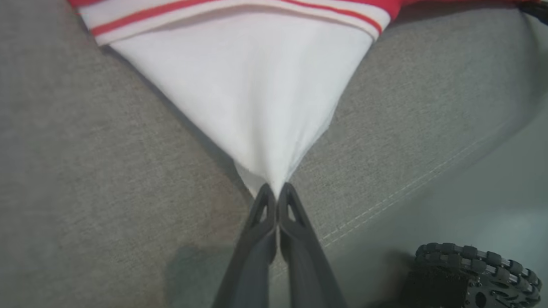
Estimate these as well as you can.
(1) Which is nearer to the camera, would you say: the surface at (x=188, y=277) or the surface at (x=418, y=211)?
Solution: the surface at (x=188, y=277)
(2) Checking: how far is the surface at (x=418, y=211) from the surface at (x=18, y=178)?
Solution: 24.3 cm
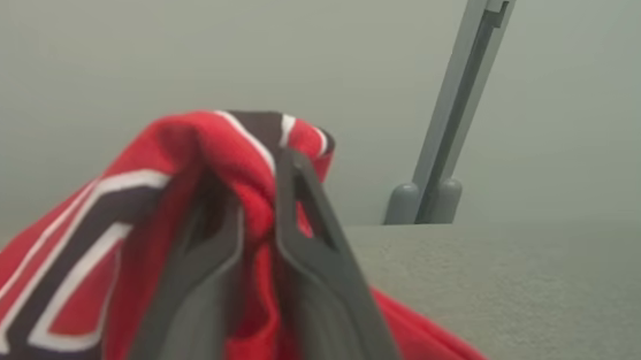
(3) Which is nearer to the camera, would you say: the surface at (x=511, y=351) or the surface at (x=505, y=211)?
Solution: the surface at (x=511, y=351)
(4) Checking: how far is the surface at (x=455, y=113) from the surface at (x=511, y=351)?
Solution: 47.0 cm
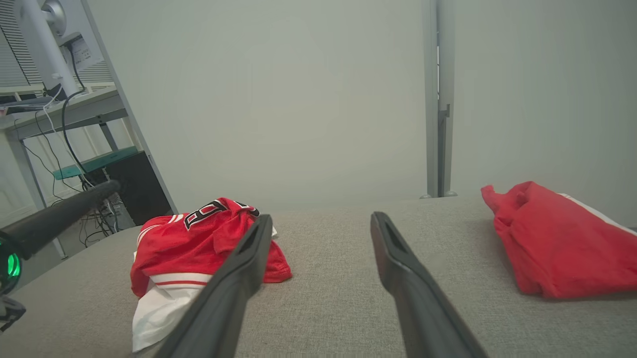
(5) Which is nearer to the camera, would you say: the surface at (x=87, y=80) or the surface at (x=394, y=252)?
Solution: the surface at (x=394, y=252)
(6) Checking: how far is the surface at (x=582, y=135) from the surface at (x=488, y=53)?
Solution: 32.7 cm
